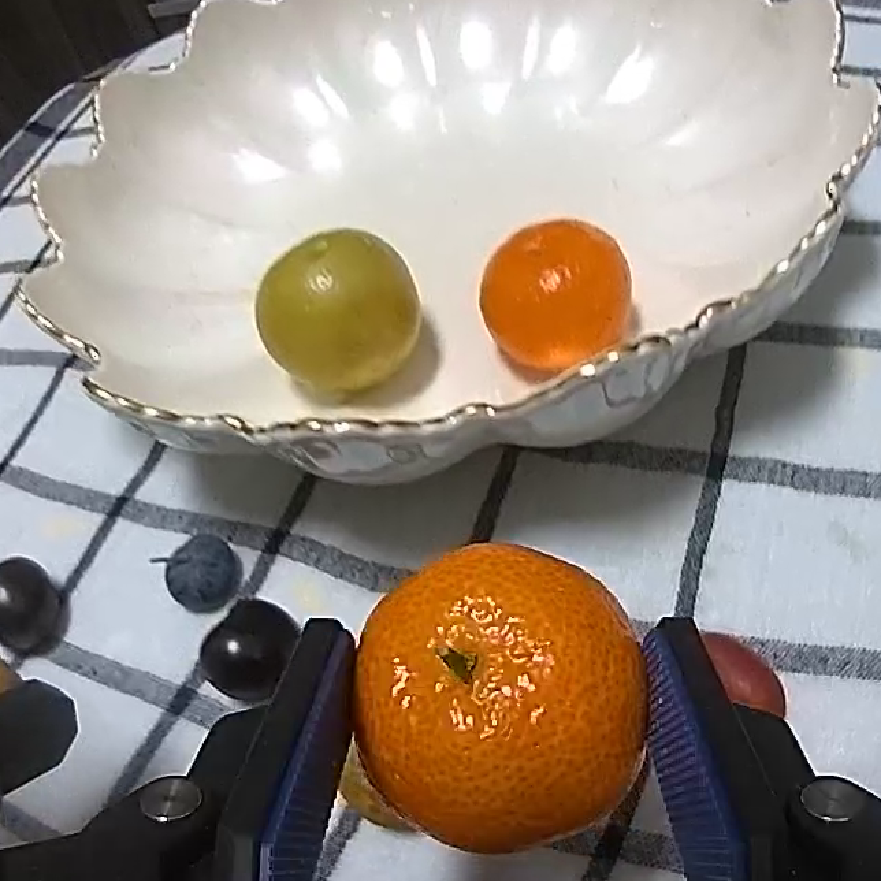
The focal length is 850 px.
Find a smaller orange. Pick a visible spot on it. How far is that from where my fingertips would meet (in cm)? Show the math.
Where the fingertips would meet: pixel (504, 648), depth ≈ 12.9 cm
Smaller orange: pixel (558, 278), depth ≈ 23.2 cm
Ahead = object depth − fingertip depth = 23.2 − 12.9 = 10.3 cm
Right of the fingertips ≈ 1.6 cm
Down from the fingertips ≈ -7.4 cm
Distance = √(ahead² + right² + down²) = √(10.3² + 1.6² + (-7.4)²) = 12.8 cm
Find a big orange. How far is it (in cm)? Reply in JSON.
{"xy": [498, 703], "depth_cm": 10.4}
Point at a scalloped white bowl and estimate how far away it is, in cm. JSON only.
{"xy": [475, 86], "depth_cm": 34.9}
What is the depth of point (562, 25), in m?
0.337
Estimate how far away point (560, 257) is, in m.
0.233
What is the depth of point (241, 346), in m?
0.279
